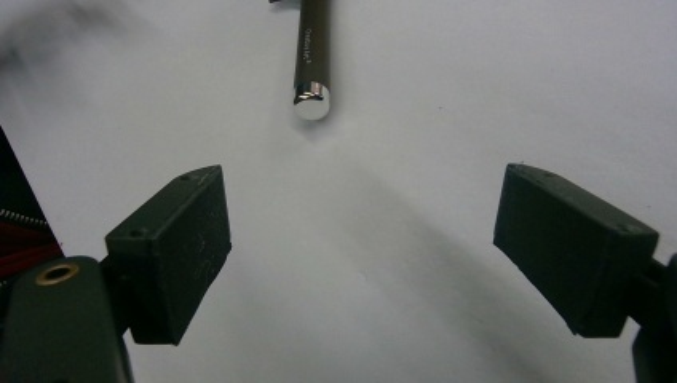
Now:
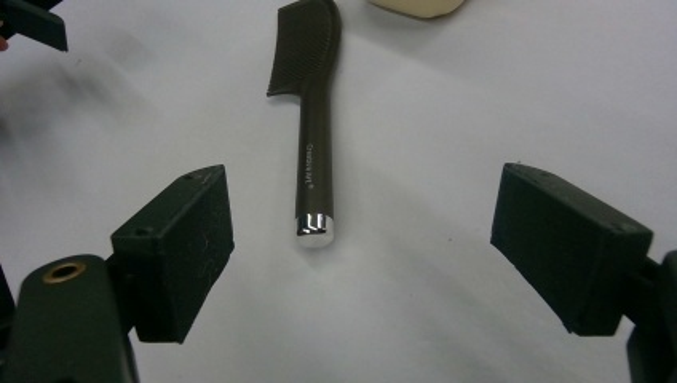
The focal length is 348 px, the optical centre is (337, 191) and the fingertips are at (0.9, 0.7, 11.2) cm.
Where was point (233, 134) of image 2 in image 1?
[237, 40]
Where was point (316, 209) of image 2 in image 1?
[313, 79]
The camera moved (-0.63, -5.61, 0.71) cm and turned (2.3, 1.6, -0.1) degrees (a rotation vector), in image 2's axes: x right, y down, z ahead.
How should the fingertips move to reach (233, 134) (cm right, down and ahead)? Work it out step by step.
Same point in image 1: (237, 40)
Lens distortion: small
With the camera's turn undone = (237, 40) rotated by (-2.3, -1.6, 0.1) degrees = (228, 55)
Disparity in y = 55 − 134 = -79 px
Pixels from centre = 55 − 191 = -136 px
Depth = (focal length × move down − pixels from centre × move ahead) ÷ disparity = (348 × (-5.61) − (-136) × 0.71) ÷ (-79) = (-1952.28 − (-96.56)) ÷ (-79) = -1855.72 ÷ (-79) = 23.5 cm
Right of the camera = (x − centre x) × depth ÷ focal length = (233 − 337) × 23.5 ÷ 348 = -7.0 cm
Down from the camera = (y − centre y) × depth ÷ focal length = (134 − 191) × 23.5 ÷ 348 = -3.8 cm
From the fingertips = (right, down, depth) − fingertips = (-7.0, -3.8, 23.5) − (0.9, 0.7, 11.2) = (-7.9, -4.5, 12.3) cm
Between the fingers? no
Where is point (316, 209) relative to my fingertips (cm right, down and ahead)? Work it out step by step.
Same point in image 1: (313, 79)
Lens distortion: small
With the camera's turn undone = (313, 79) rotated by (-2.3, -1.6, 0.1) degrees = (304, 94)
Disparity in y = 94 − 209 = -115 px
Pixels from centre = 94 − 191 = -97 px
Depth = (focal length × move down − pixels from centre × move ahead) ÷ disparity = (348 × (-5.61) − (-97) × 0.71) ÷ (-115) = (-1952.28 − (-68.87)) ÷ (-115) = -1883.41 ÷ (-115) = 16.4 cm
Right of the camera = (x − centre x) × depth ÷ focal length = (316 − 337) × 16.4 ÷ 348 = -1.0 cm
Down from the camera = (y − centre y) × depth ÷ focal length = (209 − 191) × 16.4 ÷ 348 = 0.8 cm
From the fingertips = (right, down, depth) − fingertips = (-1.0, 0.8, 16.4) − (0.9, 0.7, 11.2) = (-1.9, 0.1, 5.2) cm
Between the fingers? no
